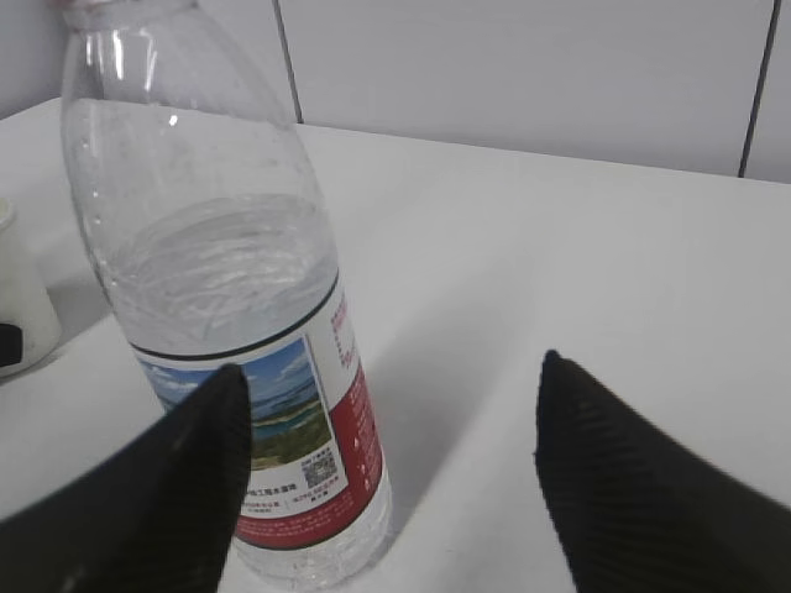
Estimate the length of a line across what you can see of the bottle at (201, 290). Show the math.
Actual size ≈ 6.0 cm
Edge pixels: (116, 315), (335, 253)
Size in the image = √((335 − 116)² + (315 − 253)²) = 228 px
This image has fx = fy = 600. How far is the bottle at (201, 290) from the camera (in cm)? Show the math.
Depth = focal length × actual size / size in the image = 600 × 6.0 / 228 = 15.8 cm
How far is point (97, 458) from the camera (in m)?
0.301
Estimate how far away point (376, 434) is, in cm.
22.3
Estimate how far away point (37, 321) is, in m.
0.368
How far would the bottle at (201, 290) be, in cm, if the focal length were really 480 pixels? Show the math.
Depth = focal length × actual size / size in the image = 480 × 6.0 / 228 = 12.6 cm
